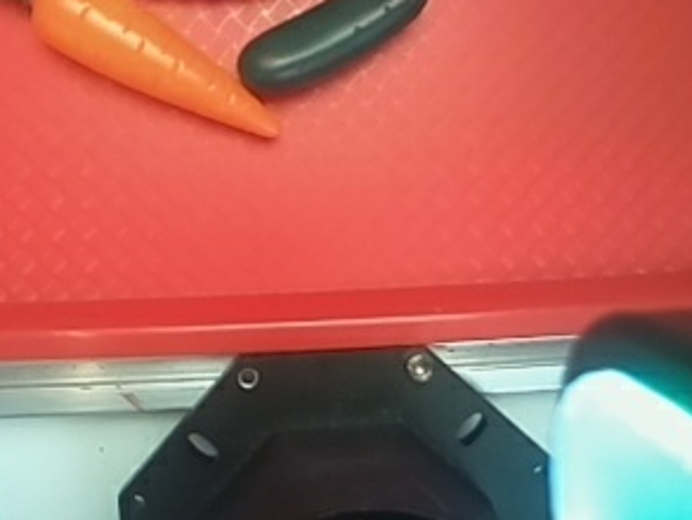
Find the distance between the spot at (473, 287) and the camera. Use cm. 29.3 cm.
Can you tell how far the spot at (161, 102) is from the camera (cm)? 27.7 cm.
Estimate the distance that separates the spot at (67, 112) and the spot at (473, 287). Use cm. 16.2 cm.
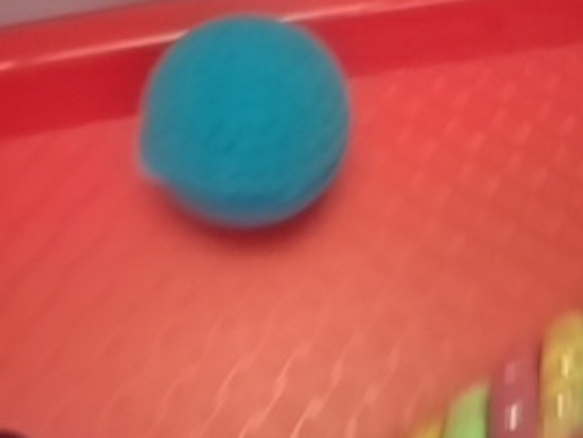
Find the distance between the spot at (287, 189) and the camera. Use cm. 13.2 cm.
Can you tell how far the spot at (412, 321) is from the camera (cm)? 14.5 cm.
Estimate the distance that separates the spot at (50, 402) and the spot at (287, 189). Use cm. 6.1 cm.
